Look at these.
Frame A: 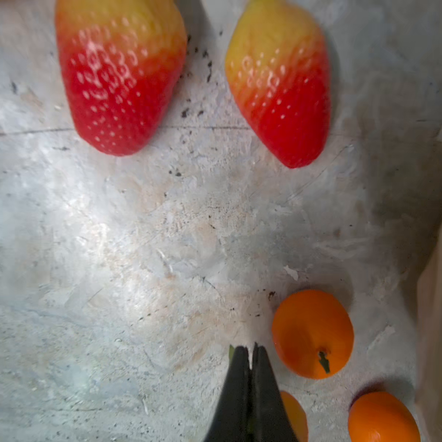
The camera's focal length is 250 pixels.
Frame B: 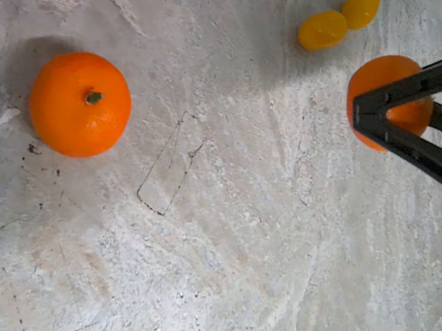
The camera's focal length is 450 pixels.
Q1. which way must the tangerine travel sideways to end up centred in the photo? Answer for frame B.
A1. right

